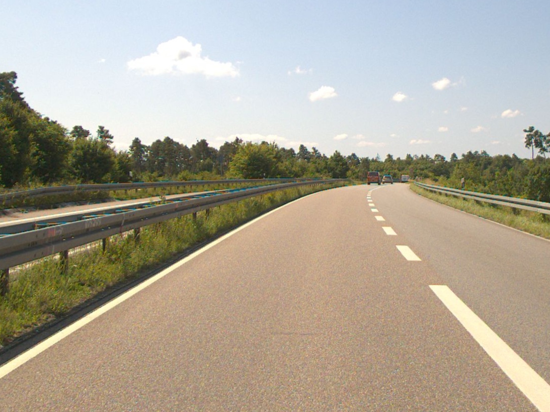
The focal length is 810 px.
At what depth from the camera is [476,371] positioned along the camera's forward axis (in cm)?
632

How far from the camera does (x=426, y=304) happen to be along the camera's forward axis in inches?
370

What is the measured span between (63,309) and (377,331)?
3281 mm

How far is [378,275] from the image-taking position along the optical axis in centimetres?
1213

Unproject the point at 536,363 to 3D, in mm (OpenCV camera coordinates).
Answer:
(2137, 1227, 6573)

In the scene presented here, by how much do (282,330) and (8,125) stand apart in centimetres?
6062

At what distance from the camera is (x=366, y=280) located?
11.6 m

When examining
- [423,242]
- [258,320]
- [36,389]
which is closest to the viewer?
[36,389]

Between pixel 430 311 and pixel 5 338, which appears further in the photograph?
pixel 430 311

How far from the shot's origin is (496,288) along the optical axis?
10.8 meters

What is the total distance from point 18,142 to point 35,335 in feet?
217

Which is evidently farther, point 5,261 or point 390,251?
point 390,251

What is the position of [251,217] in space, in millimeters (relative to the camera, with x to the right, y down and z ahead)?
(-731, 359, 26288)

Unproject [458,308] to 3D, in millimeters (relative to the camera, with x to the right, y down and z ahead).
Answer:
(2092, 1119, 9198)

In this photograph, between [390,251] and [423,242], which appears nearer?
[390,251]

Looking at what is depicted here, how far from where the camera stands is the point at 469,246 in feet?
56.6

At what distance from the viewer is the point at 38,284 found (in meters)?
9.90

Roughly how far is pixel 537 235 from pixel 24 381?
1689 centimetres

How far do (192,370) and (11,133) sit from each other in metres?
61.8

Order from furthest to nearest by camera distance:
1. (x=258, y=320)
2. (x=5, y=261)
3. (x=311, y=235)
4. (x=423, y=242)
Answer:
(x=311, y=235) → (x=423, y=242) → (x=258, y=320) → (x=5, y=261)

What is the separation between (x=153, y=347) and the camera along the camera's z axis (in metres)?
7.21

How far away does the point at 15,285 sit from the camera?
28.5 feet

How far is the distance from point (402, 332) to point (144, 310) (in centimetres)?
292
